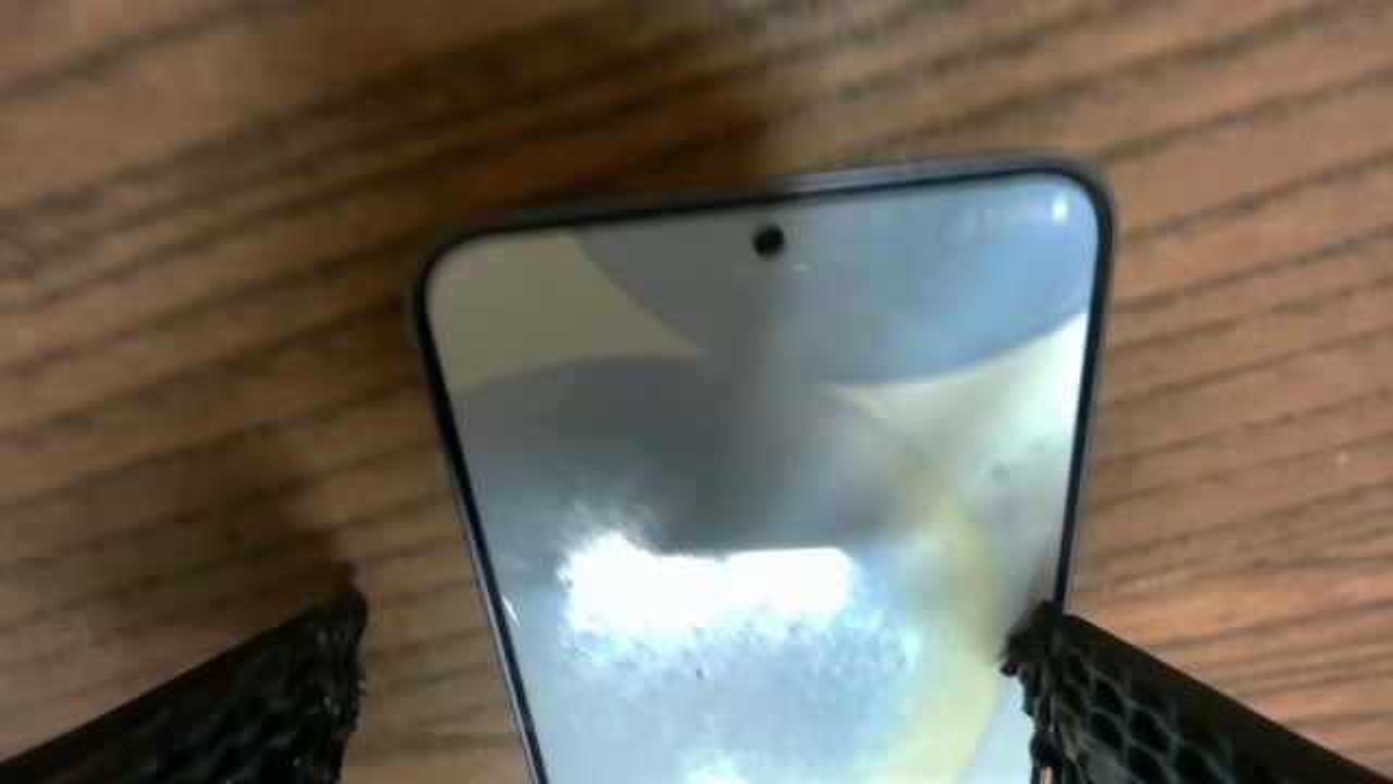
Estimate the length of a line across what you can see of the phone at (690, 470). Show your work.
Real size ≈ 7.6 cm
Opposite edges: (453, 470), (1080, 470)
Apparent size = 1080 − 453 = 627 px
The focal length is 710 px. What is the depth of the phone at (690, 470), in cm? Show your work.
Depth = focal length × real size ÷ apparent size = 710 × 7.6 ÷ 627 = 8.6 cm
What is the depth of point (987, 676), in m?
0.101
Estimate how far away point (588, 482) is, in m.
0.083
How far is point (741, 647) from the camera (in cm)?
9.4
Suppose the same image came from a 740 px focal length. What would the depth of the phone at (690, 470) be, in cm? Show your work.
Depth = focal length × real size ÷ apparent size = 740 × 7.6 ÷ 627 = 9.0 cm
